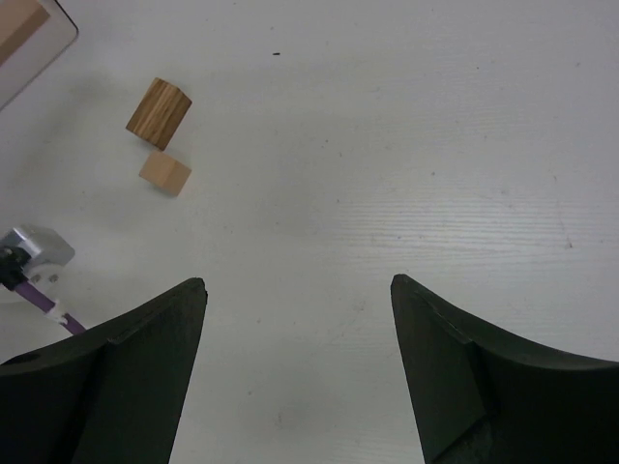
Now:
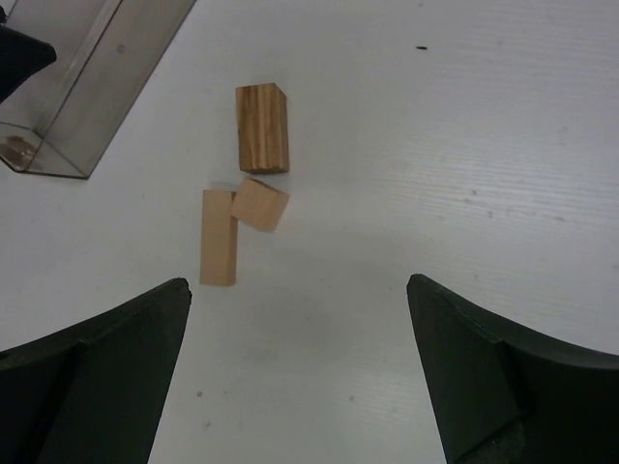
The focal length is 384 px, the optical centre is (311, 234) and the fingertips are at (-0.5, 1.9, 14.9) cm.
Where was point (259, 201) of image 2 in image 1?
[160, 166]
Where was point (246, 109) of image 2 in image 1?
[152, 93]
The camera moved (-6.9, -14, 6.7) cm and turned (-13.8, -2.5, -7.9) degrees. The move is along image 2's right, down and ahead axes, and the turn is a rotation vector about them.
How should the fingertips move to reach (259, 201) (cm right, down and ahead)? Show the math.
Match in image 1: (160, 166)
Lens distortion: small
Corrected for the turn = (160, 166) rotated by (13.8, 2.5, 7.9) degrees = (186, 45)
Parallax in y = 45 - 201 = -156 px
Pixels from centre = 45 - 234 = -189 px
Depth = (focal length * move down - pixels from centre * move ahead) / parallax = (384 * (-14) - (-189) * 6.7) / (-156) = (-5376 - (-1266.3)) / (-156) = -4109.7 / (-156) = 26.3 cm
Right of the camera = (x - centre x) * depth / focal length = (259 - 311) * 26.3 / 384 = -3.6 cm
Down from the camera = (y - centre y) * depth / focal length = (201 - 234) * 26.3 / 384 = -2.3 cm
From the fingertips = (right, down, depth) - fingertips = (-3.6, -2.3, 26.3) - (-0.5, 1.9, 14.9) = (-3.1, -4.2, 11.4) cm
Would closing now pinch that exact spot? no
